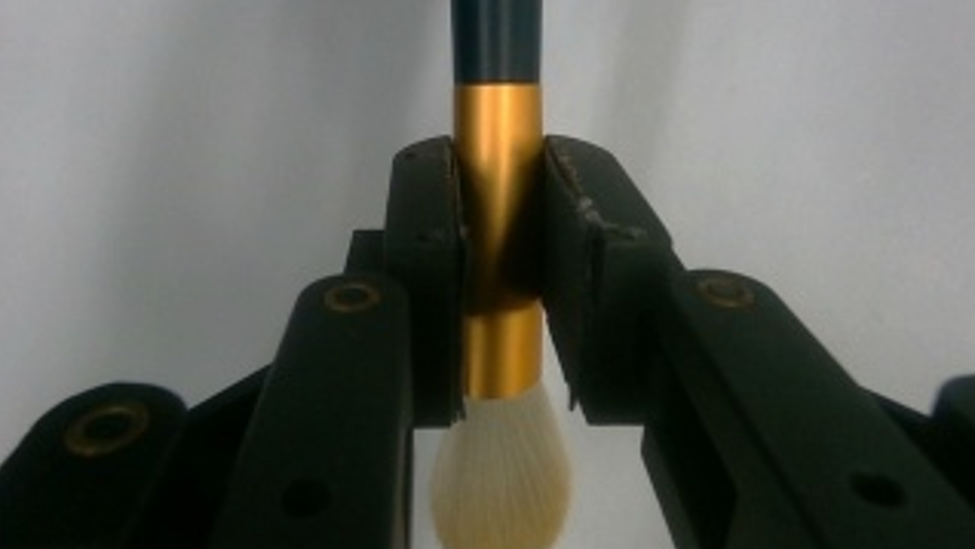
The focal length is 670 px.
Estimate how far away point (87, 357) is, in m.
0.162
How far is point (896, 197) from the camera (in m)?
0.165
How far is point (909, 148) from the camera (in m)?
0.165
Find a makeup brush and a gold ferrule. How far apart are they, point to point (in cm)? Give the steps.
Makeup brush: pixel (501, 461), depth ≈ 9.6 cm
Gold ferrule: pixel (498, 108), depth ≈ 8.8 cm
Gap across the image ≈ 5.0 cm
Depth gap = 9.6 - 8.8 = 0.8 cm
Straight-line distance = √(gap across the image² + depth gap²) = √(5.0² + 0.8²) = 5.1 cm
